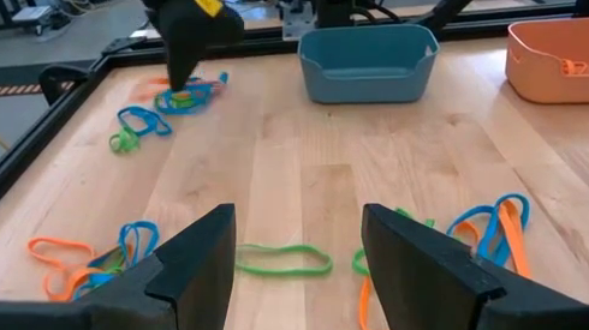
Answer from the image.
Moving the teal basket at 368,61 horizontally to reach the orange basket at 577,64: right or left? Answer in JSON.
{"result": "right"}
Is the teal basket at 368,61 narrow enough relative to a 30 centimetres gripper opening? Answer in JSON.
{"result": true}
